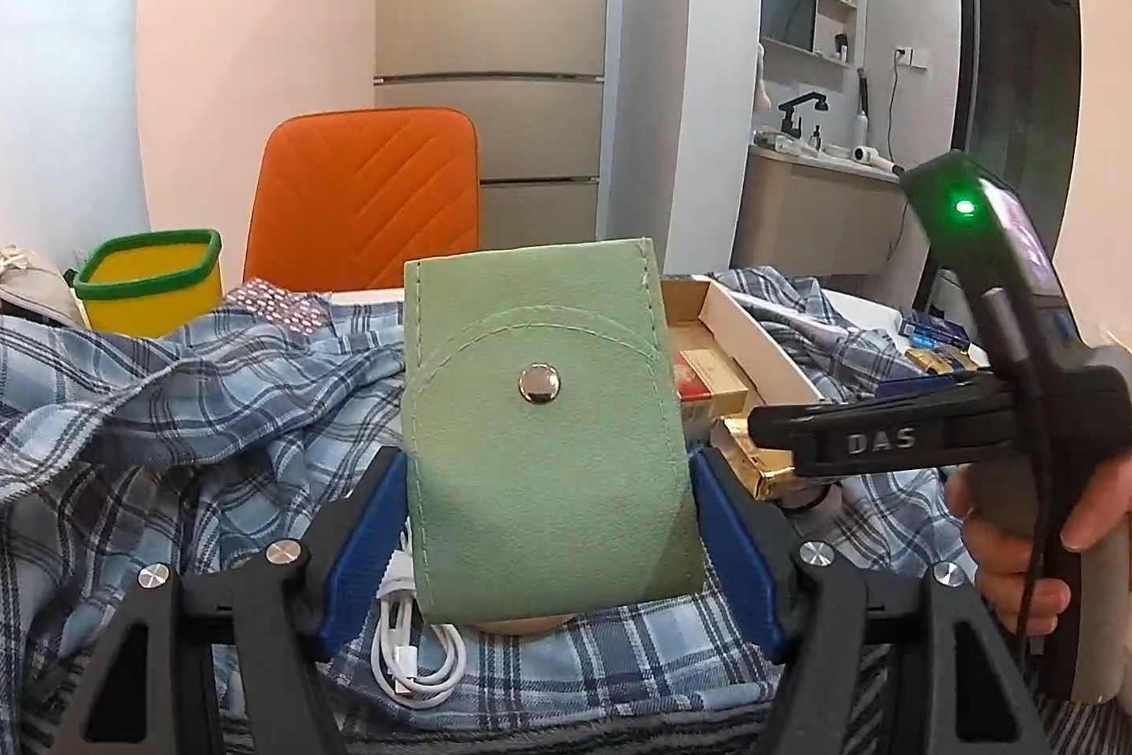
Q: Give me the direct distance from the light green pouch at pixel [560, 506] to the plaid shirt at pixel [182, 413]. In millimeters, please.
A: 205 mm.
Q: narrower than 40 mm, the light green pouch at pixel [560, 506]?
A: No.
